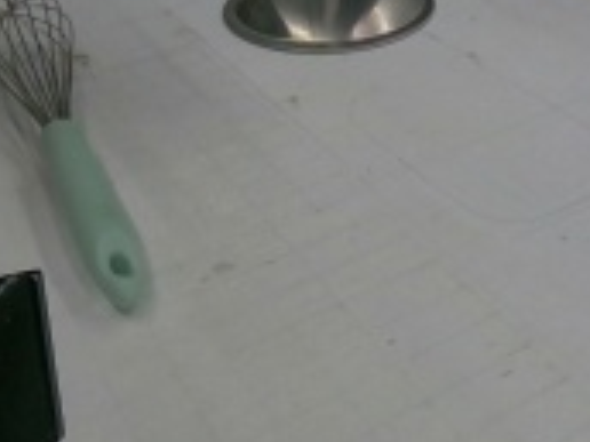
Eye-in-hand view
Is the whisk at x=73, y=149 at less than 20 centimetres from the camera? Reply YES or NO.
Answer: NO.
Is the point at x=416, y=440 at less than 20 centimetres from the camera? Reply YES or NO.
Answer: NO.
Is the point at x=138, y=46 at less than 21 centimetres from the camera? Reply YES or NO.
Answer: NO.
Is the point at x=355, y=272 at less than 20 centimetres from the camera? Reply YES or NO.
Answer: NO.
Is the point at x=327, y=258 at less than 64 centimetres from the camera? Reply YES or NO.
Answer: YES.
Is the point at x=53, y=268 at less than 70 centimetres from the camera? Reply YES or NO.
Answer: YES.
